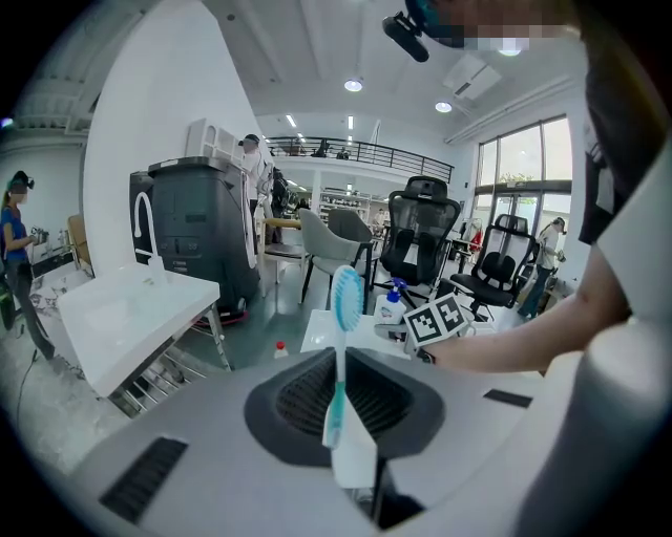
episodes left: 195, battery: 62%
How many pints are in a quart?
There are 2 pints in a quart.
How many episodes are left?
There are 195 episodes left.
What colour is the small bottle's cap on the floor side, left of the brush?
The cap is red.
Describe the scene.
This is a wide fisheye view of a bright, white-walled workspace with office chairs, small white tables and a railed upper level. A light blue brush is held upright in the foreground, and a person's arm reaches in from the right. A few other people stand further back, near the left side and the windows.
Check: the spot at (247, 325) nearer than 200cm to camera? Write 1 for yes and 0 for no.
1
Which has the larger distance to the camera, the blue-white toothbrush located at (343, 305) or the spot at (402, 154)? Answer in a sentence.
The spot at (402, 154) is further.
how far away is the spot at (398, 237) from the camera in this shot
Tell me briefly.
Depth: 123cm.
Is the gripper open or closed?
Closed on something
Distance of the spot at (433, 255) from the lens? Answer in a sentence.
The camera is 114cm from the spot at (433, 255).
